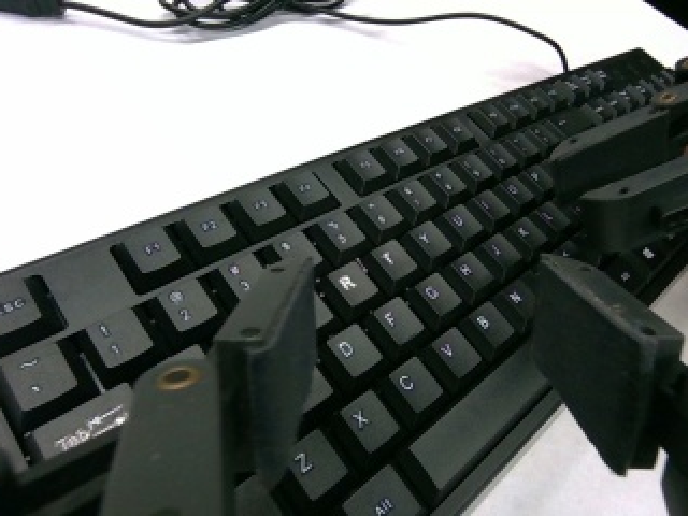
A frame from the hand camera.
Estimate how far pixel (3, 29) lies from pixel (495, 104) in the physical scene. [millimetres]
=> 232
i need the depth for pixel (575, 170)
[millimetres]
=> 158
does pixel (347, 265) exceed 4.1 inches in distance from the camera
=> yep
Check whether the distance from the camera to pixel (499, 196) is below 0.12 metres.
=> nope
